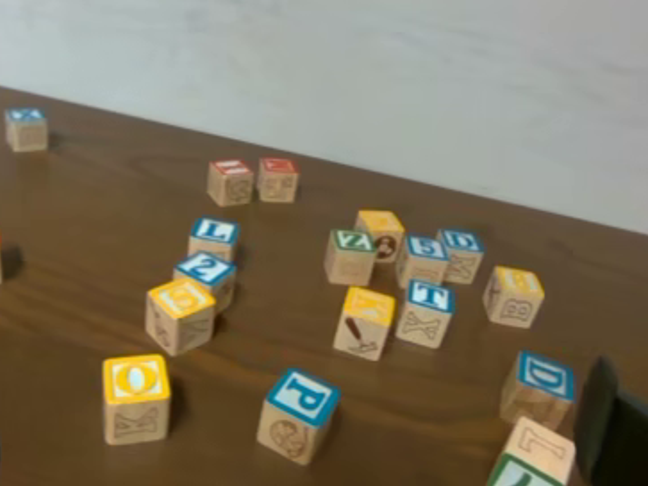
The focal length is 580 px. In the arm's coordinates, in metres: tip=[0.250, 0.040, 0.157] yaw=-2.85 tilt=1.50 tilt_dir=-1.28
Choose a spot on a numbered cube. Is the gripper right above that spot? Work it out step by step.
Numbered cube: at (300, 401)
Spot straight below the gripper: below the image
Error right in the image ≈ 0.025 m
Error up in the image ≈ 0.142 m
Image right, in the arm's axes = (cos(yaw), sin(yaw)) = (cos(-2.85), sin(-2.85)) = (-0.958, -0.287)
Image up, in the arm's axes = (-sin(yaw), cos(yaw)) = (0.287, -0.958)
Move = error right × image right + error up × image up = 0.025 × (-0.958, -0.287) + 0.142 × (0.287, -0.958) = (0.017, -0.143) m
Goal = tip + move = (0.250, 0.040) + (0.017, -0.143) = (0.267, -0.103) m
Length of the move = √(0.017² + (-0.143)²) = 0.144 m
Lined up (within 0.02 m)? 0.144 ≥ 0.02, so no
